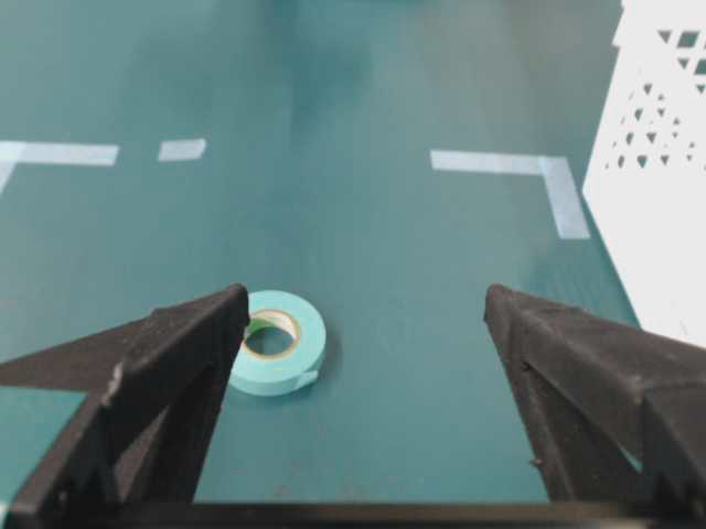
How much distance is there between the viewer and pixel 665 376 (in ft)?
0.303

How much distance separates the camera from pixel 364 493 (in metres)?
0.296

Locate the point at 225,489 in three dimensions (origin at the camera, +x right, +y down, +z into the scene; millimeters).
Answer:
(-51, 88, 293)

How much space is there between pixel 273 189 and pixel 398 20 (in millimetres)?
224

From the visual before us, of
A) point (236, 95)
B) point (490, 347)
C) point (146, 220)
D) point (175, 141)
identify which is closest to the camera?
point (490, 347)

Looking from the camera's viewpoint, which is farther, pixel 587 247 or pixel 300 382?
pixel 587 247

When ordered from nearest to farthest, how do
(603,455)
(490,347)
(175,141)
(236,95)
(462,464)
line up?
1. (603,455)
2. (462,464)
3. (490,347)
4. (175,141)
5. (236,95)

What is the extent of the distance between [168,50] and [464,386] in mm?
334

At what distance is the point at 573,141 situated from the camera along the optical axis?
469 millimetres

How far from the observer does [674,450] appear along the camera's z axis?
3.13 inches

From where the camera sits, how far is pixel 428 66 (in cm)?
52.0

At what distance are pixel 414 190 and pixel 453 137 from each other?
62mm

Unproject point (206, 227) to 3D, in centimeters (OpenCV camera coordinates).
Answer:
(-7.9, -2.6, 39.6)

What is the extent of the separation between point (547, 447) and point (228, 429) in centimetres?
21.2

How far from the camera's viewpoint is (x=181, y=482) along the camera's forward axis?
0.119 meters

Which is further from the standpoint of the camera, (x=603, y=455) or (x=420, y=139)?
(x=420, y=139)

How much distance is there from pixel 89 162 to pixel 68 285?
0.098 metres

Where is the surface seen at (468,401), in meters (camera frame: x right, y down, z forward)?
(0.055, 0.058, 0.329)

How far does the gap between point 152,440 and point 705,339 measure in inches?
10.02

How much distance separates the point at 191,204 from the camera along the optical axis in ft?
1.337

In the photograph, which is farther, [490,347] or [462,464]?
[490,347]

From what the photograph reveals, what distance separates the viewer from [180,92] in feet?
1.575

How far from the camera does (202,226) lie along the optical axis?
1.300 ft
